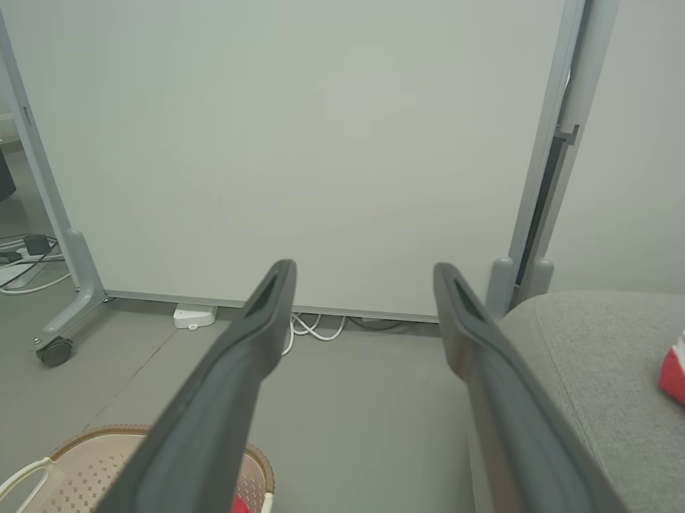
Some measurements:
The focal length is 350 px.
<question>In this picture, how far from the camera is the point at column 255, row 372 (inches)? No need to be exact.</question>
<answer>Roughly 3 inches.</answer>
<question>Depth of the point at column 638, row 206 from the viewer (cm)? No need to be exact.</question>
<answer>Roughly 60 centimetres.</answer>
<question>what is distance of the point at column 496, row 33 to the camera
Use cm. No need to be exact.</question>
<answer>Maybe 52 centimetres.</answer>
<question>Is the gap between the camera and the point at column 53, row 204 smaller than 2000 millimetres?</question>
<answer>Yes</answer>
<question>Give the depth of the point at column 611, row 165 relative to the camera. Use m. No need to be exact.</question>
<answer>I'd say 0.58 metres.</answer>
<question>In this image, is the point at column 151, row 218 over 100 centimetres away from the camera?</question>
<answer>No</answer>
